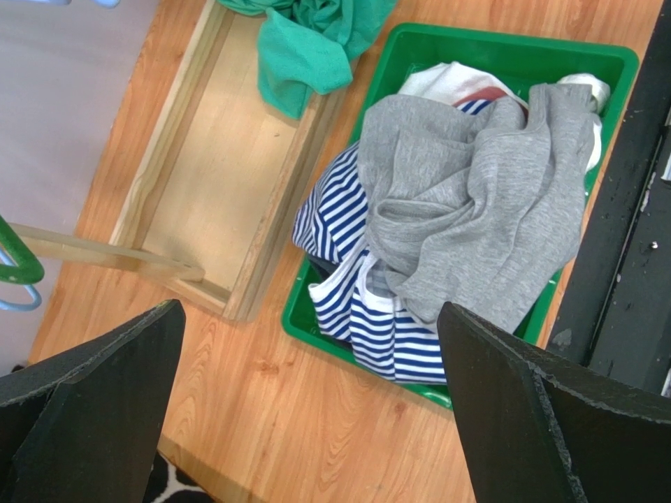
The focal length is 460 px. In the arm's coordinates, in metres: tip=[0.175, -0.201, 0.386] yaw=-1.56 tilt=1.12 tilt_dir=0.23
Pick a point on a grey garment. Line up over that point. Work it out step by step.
Grey garment: at (472, 177)
Where the gripper would land: (456, 337)
Offset right in the picture ≈ 0.038 m
Offset up in the picture ≈ 0.116 m
Picture right, in the arm's axes = (cos(yaw), sin(yaw)) = (cos(-1.56), sin(-1.56)) = (0.011, -1.000)
Picture up, in the arm's axes = (-sin(yaw), cos(yaw)) = (1.000, 0.011)
Move = offset right × picture right + offset up × picture up = 0.038 × (0.011, -1.000) + 0.116 × (1.000, 0.011) = (0.116, -0.037) m
New position = tip + move = (0.175, -0.201) + (0.116, -0.037) = (0.291, -0.238) m
Length of the move = √(0.116² + (-0.037)²) = 0.122 m
Already lined up (within 0.02 m)? 0.122 ≥ 0.02, so no
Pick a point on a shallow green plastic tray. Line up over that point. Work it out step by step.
Shallow green plastic tray: at (525, 60)
Where the gripper would land: (456, 337)
Offset right in the picture ≈ 0.090 m
Offset up in the picture ≈ 0.283 m
Picture right, in the arm's axes = (cos(yaw), sin(yaw)) = (cos(-1.56), sin(-1.56)) = (0.011, -1.000)
Picture up, in the arm's axes = (-sin(yaw), cos(yaw)) = (1.000, 0.011)
Move = offset right × picture right + offset up × picture up = 0.090 × (0.011, -1.000) + 0.283 × (1.000, 0.011) = (0.284, -0.087) m
New position = tip + move = (0.175, -0.201) + (0.284, -0.087) = (0.459, -0.288) m
Length of the move = √(0.284² + (-0.087)²) = 0.297 m
Already lined up (within 0.02 m)? 0.297 ≥ 0.02, so no
